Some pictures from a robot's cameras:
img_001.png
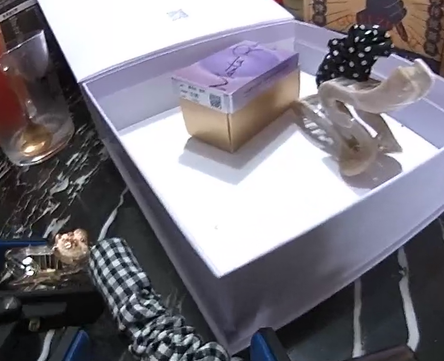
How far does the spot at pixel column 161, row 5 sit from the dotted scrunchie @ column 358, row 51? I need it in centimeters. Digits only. 21.4
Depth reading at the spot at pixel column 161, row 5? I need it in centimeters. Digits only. 30.8
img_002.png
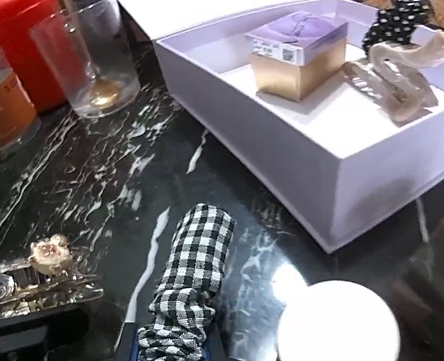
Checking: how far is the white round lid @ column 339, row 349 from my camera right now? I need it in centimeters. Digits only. 10.8
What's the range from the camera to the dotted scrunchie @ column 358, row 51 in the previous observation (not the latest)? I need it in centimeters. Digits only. 17.8
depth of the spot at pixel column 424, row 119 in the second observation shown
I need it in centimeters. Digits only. 14.3
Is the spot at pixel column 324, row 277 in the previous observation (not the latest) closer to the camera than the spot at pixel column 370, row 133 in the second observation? yes
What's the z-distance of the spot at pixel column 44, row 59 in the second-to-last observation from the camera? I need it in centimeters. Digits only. 24.4
